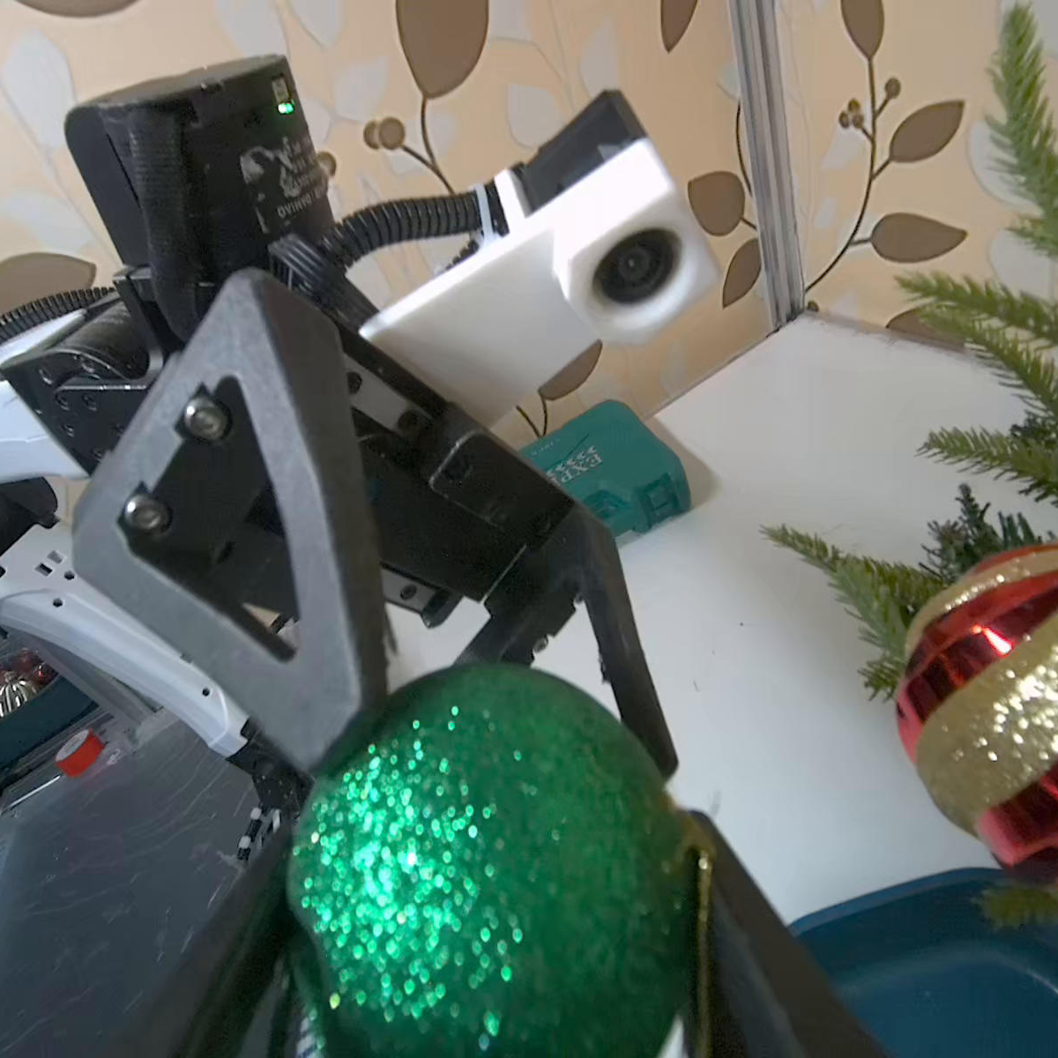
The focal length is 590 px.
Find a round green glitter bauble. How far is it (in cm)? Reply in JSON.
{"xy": [494, 872], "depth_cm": 7.4}
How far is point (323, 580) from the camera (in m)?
0.092
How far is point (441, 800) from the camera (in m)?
0.079
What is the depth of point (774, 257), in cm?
80.8
